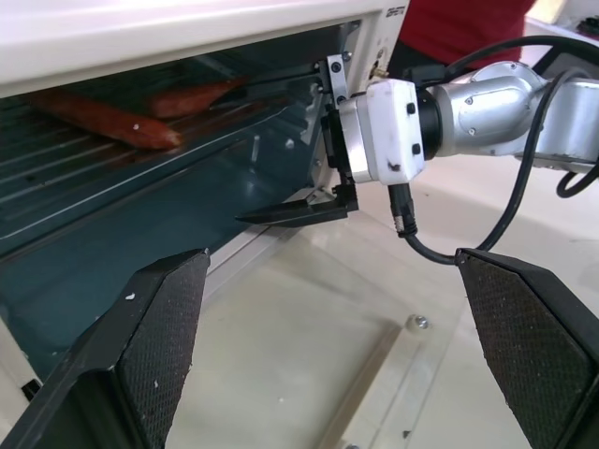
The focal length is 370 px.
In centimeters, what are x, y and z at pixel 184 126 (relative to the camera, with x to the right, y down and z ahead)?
(-7.8, -6.8, 25.0)

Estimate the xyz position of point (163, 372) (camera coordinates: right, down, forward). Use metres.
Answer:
(-0.027, 0.029, 0.072)

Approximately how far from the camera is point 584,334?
0.061 meters

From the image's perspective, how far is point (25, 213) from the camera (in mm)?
181

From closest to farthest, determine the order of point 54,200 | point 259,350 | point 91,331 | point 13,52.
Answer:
point 91,331 < point 13,52 < point 54,200 < point 259,350

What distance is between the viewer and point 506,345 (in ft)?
0.261

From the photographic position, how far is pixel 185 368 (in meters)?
0.084

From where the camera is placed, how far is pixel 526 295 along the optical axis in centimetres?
7.3

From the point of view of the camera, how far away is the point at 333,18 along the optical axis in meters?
0.191

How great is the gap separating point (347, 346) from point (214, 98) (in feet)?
0.645

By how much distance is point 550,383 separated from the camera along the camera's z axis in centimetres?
6.6

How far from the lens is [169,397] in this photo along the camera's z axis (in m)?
0.074

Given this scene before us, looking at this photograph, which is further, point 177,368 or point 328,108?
point 328,108

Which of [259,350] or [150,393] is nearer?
[150,393]

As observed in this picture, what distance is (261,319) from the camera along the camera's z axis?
0.256 metres

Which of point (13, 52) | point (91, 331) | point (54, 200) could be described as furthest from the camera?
point (54, 200)

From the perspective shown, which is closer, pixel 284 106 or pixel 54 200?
pixel 54 200

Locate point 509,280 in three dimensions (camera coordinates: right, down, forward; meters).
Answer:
(0.046, 0.012, 0.079)

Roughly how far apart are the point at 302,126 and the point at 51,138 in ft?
0.570

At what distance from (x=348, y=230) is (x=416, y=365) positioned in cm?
13.2

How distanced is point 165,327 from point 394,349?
21.8cm

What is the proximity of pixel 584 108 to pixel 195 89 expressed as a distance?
0.246 m

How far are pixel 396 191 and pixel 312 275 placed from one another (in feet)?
0.350
